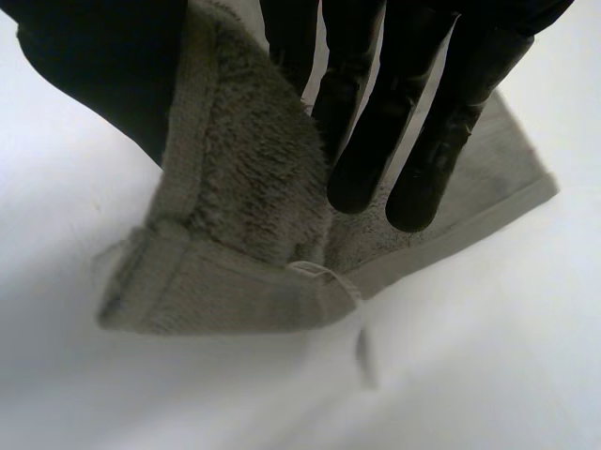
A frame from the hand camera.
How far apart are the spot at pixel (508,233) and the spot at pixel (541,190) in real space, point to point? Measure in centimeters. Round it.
7

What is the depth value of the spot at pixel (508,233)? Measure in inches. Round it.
12

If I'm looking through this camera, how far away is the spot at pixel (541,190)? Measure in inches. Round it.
13

